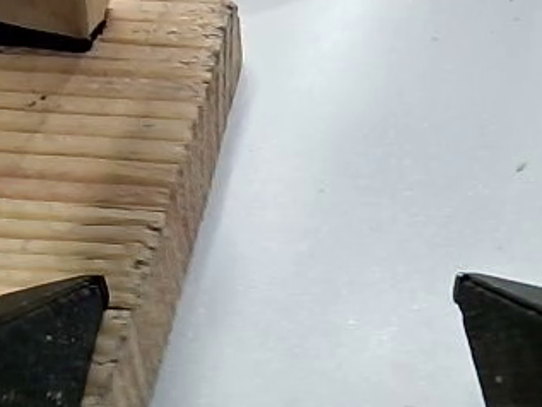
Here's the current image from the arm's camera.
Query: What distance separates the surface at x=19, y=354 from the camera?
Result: approx. 2.6 inches
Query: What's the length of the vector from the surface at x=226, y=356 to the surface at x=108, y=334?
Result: approx. 1.2 inches
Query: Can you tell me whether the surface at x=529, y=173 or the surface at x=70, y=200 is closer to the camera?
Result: the surface at x=70, y=200
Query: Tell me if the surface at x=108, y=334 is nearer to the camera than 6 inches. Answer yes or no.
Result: yes
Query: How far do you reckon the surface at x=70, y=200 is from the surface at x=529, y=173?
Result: approx. 4.7 inches
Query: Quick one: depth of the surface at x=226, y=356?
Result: approx. 4.5 inches
